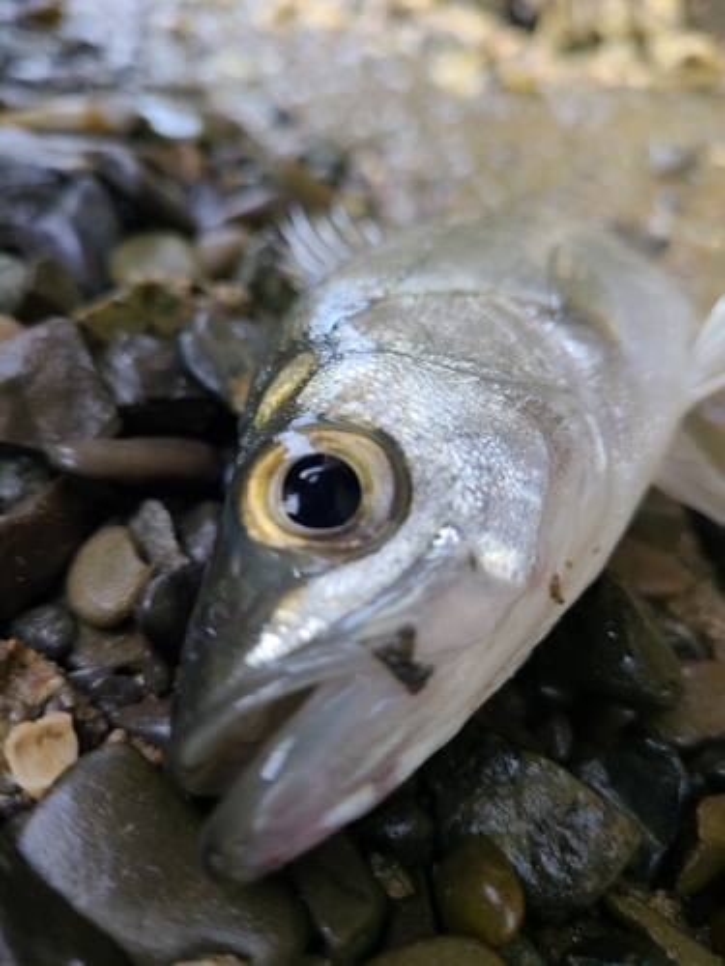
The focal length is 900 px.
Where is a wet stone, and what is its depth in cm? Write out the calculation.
Position in the image: (532, 822)
Edges: (435, 756), (613, 880)
Size in the image = √((613 − 435)² + (880 − 756)²) = 217 px
True size ≈ 2.6 cm
Distance from the camera = focal length × true size / size in the image = 900 × 2.6 / 217 = 10.8 cm
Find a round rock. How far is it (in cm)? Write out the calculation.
Position in the image: (480, 893)
Edges: (463, 841), (499, 945)
Size in the image = √((499 − 463)² + (945 − 841)²) = 110 px
True size ≈ 1.3 cm
Distance from the camera = focal length × true size / size in the image = 900 × 1.3 / 110 = 10.6 cm
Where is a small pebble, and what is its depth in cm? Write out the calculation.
Position in the image: (136, 460)
Edges: (47, 454), (217, 462)
Size in the image = √((217 − 47)² + (462 − 454)²) = 170 px
True size ≈ 2.6 cm
Distance from the camera = focal length × true size / size in the image = 900 × 2.6 / 170 = 13.8 cm
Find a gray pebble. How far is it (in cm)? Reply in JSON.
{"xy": [45, 630], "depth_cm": 12.5}
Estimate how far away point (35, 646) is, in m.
0.12
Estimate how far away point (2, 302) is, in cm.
16.7
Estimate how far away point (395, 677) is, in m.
0.10
